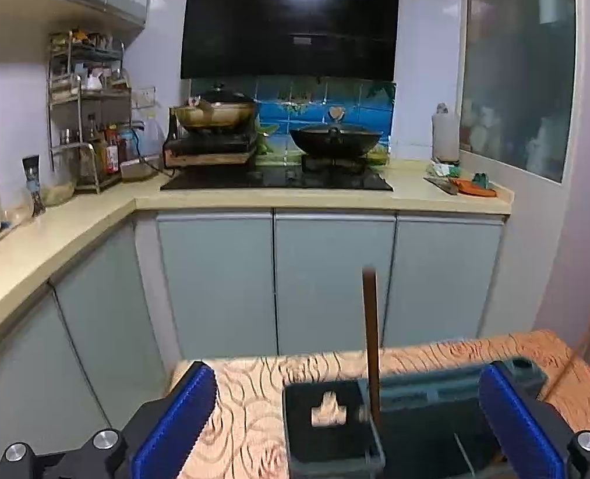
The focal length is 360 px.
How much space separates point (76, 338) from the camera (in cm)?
69.7

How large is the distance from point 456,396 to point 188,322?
1.091 metres

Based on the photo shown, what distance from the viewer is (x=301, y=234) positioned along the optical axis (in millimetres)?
1068

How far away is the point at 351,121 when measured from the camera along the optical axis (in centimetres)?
148.1

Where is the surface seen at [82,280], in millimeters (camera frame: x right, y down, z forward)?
(-513, 86, 751)

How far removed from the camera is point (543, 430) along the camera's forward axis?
61 mm

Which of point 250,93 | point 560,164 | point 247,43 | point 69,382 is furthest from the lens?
point 250,93

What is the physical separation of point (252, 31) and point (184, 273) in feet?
3.107

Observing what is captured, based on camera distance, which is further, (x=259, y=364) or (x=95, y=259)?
(x=95, y=259)

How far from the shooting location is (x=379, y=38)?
49.14 inches

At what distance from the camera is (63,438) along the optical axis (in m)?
0.560

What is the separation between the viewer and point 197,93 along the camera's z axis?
142.7 centimetres

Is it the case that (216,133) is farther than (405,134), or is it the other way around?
(405,134)

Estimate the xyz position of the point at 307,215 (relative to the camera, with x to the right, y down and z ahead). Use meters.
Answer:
(0.037, -0.070, 1.048)

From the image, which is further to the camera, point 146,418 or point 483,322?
point 483,322

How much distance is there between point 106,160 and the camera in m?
1.226

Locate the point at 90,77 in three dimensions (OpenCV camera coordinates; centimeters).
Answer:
(-76.7, -60.3, 106.9)

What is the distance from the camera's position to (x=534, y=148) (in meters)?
0.886

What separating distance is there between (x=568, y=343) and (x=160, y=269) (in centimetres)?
136.4

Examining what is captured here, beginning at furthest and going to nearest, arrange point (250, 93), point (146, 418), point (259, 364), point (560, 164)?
point (250, 93)
point (560, 164)
point (259, 364)
point (146, 418)

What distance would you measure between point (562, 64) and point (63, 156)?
1.610 metres

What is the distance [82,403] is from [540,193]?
1.331 meters

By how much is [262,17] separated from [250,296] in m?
1.058
